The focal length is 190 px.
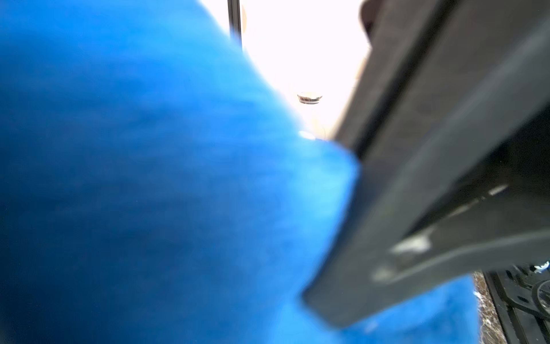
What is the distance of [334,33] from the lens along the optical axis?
1.845ft

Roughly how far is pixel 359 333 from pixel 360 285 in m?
0.02

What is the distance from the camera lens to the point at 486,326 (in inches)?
9.60

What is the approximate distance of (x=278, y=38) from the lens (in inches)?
25.20

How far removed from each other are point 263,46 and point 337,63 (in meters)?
0.26

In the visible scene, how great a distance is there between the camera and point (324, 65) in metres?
0.62

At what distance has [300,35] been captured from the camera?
60.7 cm

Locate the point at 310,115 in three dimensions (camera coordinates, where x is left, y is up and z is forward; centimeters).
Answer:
(-10.4, 14.6, 53.6)

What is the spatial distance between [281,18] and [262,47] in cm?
10.6

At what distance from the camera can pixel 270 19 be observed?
625 millimetres

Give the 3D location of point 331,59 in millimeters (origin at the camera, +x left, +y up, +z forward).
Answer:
(-183, 325, 597)

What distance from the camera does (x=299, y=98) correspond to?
516mm

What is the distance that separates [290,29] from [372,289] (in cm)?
72.4

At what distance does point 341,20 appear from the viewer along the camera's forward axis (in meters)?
0.54

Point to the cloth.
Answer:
(149,178)
